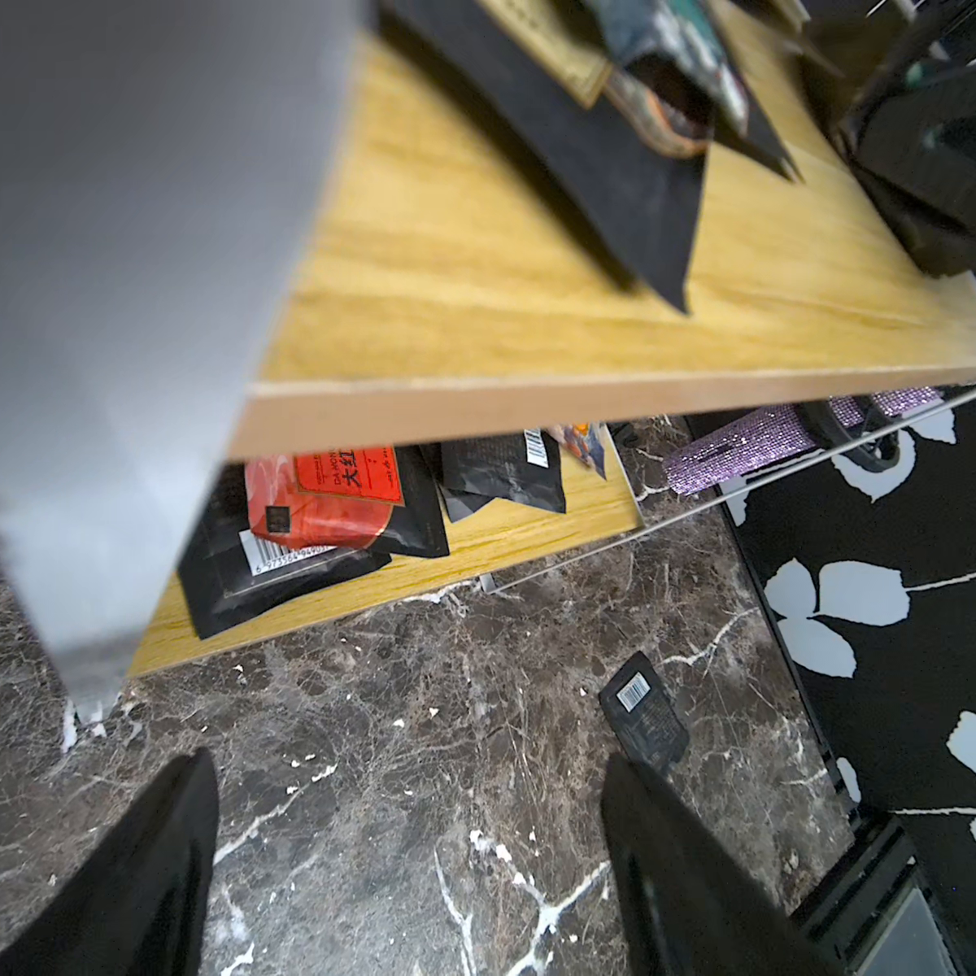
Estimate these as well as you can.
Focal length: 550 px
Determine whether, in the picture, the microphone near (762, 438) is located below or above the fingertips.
above
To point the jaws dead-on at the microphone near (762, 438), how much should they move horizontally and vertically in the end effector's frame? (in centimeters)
right by 24.6 / down by 7.3
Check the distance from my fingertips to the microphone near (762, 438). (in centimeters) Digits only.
40.2
